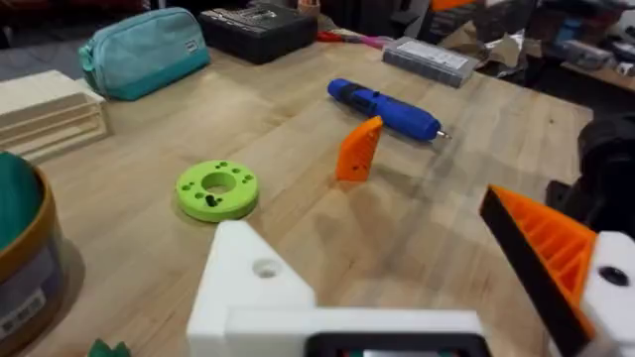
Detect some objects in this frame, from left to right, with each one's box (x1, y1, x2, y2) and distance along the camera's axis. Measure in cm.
1. brown round container: [0, 168, 64, 357], 23.3 cm
2. teal pencil case: [78, 8, 210, 100], 53.5 cm
3. green round disc: [176, 161, 259, 222], 41.2 cm
4. black tool case: [198, 3, 318, 64], 68.5 cm
5. red pliers: [317, 32, 344, 43], 87.8 cm
6. blue electric screwdriver: [327, 78, 451, 141], 54.8 cm
7. orange plastic part: [336, 116, 383, 181], 43.6 cm

